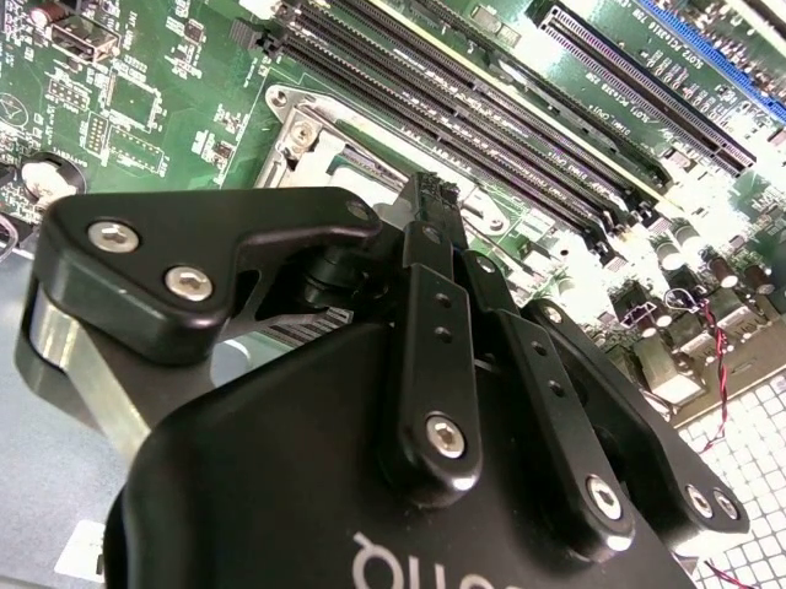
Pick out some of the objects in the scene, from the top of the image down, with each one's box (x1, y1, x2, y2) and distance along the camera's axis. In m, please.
green computer motherboard: [0, 0, 786, 362], 0.168 m
red and black wire: [700, 299, 728, 453], 0.208 m

